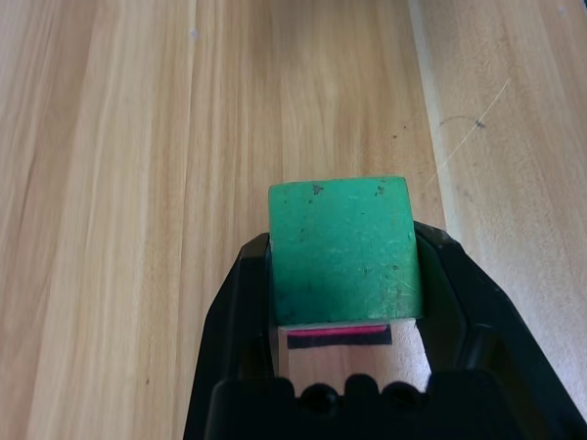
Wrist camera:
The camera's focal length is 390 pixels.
**Looking at this photo, what's the depth of the green block at column 344, row 251? No need to be exact. Spell it out.**
Ten centimetres

**Looking at this photo, what's the depth of the surface at column 473, row 252? No need to be exact. Spell it out.**
Eighteen centimetres

**Looking at this photo, what's the depth of the surface at column 560, row 353? No need to be exact. Spell it out.**
Sixteen centimetres

